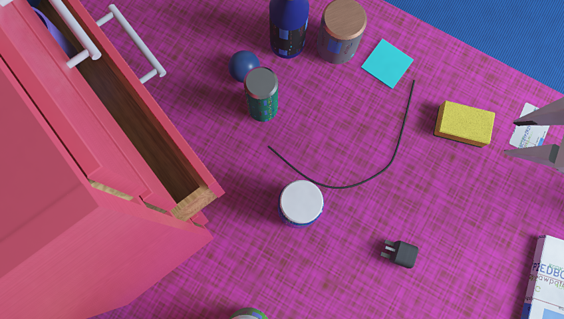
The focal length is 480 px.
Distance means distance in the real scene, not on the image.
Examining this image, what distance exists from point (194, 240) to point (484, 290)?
49.2 centimetres

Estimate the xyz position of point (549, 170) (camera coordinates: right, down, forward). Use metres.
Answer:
(0.472, 0.019, 0.845)

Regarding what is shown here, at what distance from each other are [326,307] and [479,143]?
1.262 feet

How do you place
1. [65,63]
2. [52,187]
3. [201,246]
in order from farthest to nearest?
[201,246] > [65,63] > [52,187]

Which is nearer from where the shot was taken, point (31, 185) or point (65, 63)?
point (31, 185)

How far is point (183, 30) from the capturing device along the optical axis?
0.887 metres

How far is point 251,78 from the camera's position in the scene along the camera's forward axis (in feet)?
2.392

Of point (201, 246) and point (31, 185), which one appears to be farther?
point (201, 246)

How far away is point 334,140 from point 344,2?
23.2cm

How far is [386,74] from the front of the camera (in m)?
0.871

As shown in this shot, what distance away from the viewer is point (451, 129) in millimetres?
822

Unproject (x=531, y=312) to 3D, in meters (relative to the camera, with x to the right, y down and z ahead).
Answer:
(0.402, 0.248, 0.774)

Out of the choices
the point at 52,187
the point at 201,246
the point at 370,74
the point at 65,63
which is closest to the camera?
the point at 52,187

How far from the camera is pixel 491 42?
1805 millimetres

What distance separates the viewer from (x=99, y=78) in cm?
70.7

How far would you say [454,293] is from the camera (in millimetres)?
801

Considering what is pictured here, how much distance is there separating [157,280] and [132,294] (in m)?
0.057

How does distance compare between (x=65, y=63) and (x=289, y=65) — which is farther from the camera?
(x=289, y=65)

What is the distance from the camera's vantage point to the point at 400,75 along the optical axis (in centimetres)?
87.1

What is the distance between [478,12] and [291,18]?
135.7 cm

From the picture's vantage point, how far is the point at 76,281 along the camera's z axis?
406 mm

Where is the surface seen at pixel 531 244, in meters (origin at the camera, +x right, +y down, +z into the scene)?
(0.427, 0.146, 0.819)

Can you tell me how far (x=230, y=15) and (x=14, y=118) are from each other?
0.653 meters
